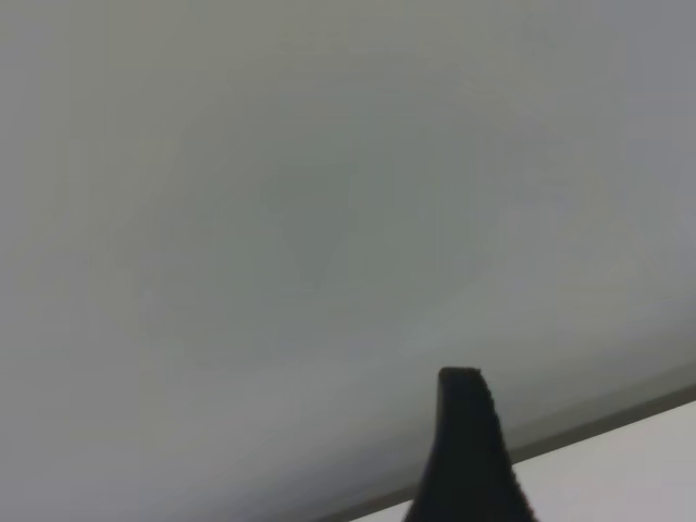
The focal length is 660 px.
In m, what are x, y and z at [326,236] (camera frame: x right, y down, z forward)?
(-0.018, -0.020, 0.416)

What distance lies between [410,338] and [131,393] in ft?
0.66

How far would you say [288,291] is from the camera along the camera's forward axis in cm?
43.6

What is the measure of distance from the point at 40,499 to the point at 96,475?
4.7 centimetres

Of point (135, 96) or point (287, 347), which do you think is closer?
point (135, 96)

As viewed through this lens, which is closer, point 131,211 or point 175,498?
point 131,211

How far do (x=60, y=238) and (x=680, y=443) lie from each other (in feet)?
1.48

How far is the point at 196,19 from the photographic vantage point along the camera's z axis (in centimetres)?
32.9

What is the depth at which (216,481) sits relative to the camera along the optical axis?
1.799 feet

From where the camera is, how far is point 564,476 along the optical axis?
51.2 cm

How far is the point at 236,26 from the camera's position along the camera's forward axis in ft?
1.10

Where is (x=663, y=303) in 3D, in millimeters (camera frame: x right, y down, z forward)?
(242, 28, 528)

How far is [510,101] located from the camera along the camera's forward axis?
387 millimetres

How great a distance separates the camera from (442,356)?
0.51 metres

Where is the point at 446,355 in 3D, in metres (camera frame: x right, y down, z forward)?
(0.070, 0.066, 0.511)

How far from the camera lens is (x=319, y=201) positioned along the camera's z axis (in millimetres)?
399

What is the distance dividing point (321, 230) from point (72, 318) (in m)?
0.16

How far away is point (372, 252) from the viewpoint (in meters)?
0.43

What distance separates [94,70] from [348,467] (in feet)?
1.26

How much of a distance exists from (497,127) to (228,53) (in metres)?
0.16
